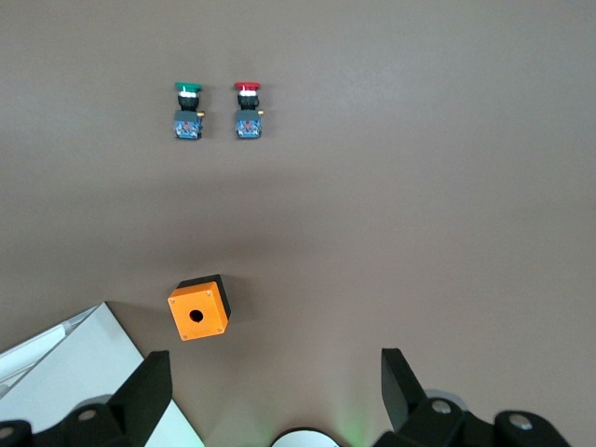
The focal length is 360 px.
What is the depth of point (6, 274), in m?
0.616
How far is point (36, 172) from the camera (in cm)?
57.1
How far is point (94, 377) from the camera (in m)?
0.525
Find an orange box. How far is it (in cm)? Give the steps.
Position in the image: (199, 306)
Opposite edges: (191, 279), (208, 336)
Apparent span = √((208 - 191)² + (336 - 279)²) = 59 px
Actual span ≈ 9.7 cm
Distance from the camera = focal length × actual span / apparent span = 360 × 9.7 / 59 = 59.2 cm
